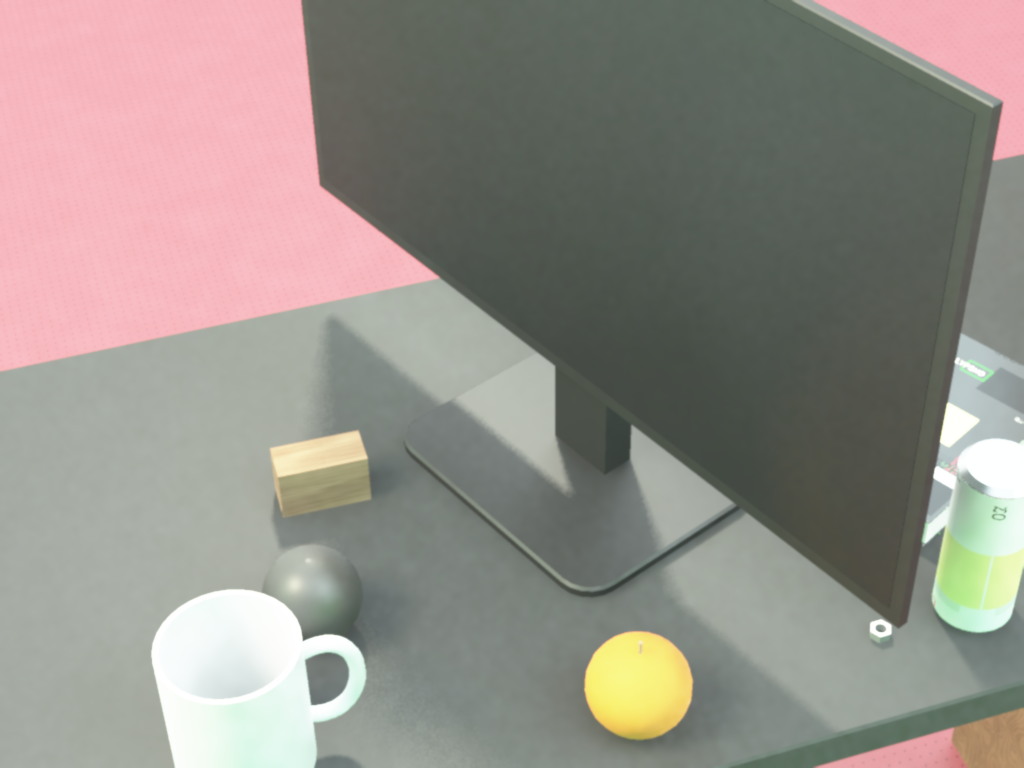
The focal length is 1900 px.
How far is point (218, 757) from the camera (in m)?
1.127
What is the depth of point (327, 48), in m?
1.393
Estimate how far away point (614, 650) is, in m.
1.182
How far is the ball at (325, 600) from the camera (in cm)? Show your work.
Actual size: about 6.4 cm
Edge pixels: (286, 552), (348, 628)
Apparent size = sqrt((348 - 286)^2 + (628 - 552)^2) = 98 px
Distance = focal length * actual size / apparent size = 1900 * 6.4 / 98 = 124.1 cm
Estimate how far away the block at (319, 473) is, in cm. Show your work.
Actual size: about 6.6 cm
Edge pixels: (275, 483), (367, 464)
Apparent size = sqrt((367 - 275)^2 + (483 - 464)^2) = 94 px
Distance = focal length * actual size / apparent size = 1900 * 6.6 / 94 = 133.4 cm
